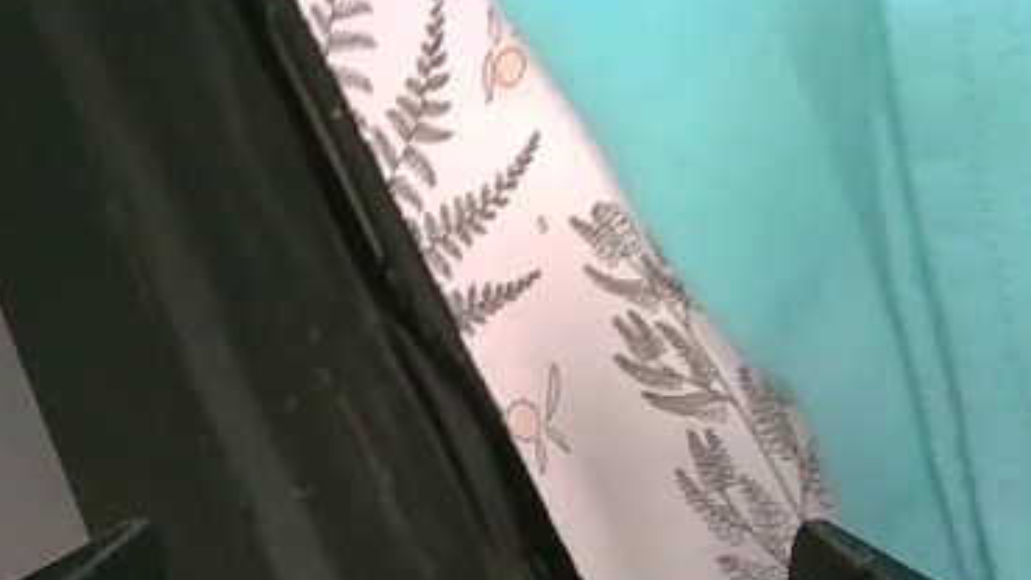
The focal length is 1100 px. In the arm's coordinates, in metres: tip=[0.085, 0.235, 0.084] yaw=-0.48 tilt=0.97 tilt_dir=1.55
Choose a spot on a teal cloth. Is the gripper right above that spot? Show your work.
Teal cloth: at (959, 34)
Going straight down, the gripper lands at: (686, 491)
Gap right in the picture ≈ 0.053 m
Gap up in the picture ≈ 0.071 m
Picture right, in the arm's axes = (cos(yaw), sin(yaw)) = (cos(-0.48), sin(-0.48)) = (0.887, -0.462)
Picture up, in the arm's axes = (-sin(yaw), cos(yaw)) = (0.462, 0.887)
Move = gap right × picture right + gap up × picture up = 0.053 × (0.887, -0.462) + 0.071 × (0.462, 0.887) = (0.080, 0.038) m
New position = tip + move = (0.085, 0.235) + (0.080, 0.038) = (0.165, 0.273) m
Distance to move = √(0.080² + 0.038²) = 0.089 m
Lined up (within 0.02 m)? 0.089 ≥ 0.02, so no
